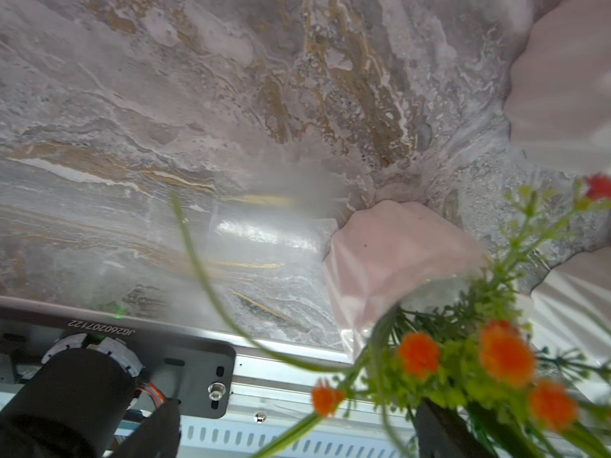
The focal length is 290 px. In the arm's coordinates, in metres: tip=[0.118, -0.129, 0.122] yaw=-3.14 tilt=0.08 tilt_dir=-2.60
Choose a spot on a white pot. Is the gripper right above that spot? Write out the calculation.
White pot: at (573, 71)
Going straight down, the gripper lands at: (288, 255)
Error right in the image ≈ 0.125 m
Error up in the image ≈ 0.100 m
Image right, in the arm's axes = (cos(yaw), sin(yaw)) = (cos(-3.14), sin(-3.14)) = (-1.000, -0.002)
Image up, in the arm's axes = (-sin(yaw), cos(yaw)) = (0.002, -1.000)
Move = error right * image right + error up * image up = 0.125 * (-1.000, -0.002) + 0.100 * (0.002, -1.000) = (-0.125, -0.100) m
Goal = tip + move = (0.118, -0.129) + (-0.125, -0.100) = (-0.007, -0.229) m
Distance to move = sqrt((-0.125)^2 + (-0.100)^2) = 0.160 m
Lined up (within 0.02 m)? 0.160 >= 0.02, so no
